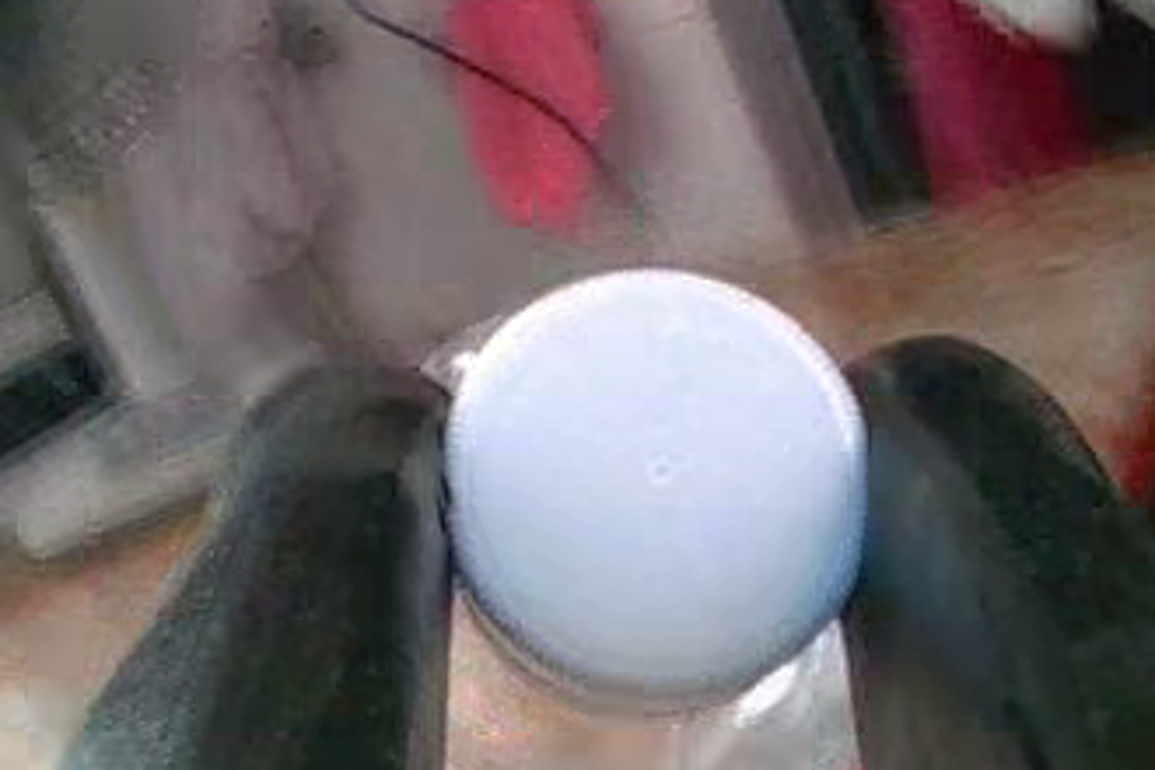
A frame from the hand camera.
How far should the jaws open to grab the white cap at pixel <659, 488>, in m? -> 0.026 meters
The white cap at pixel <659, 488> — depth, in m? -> Roughly 0.088 meters from the viewpoint.
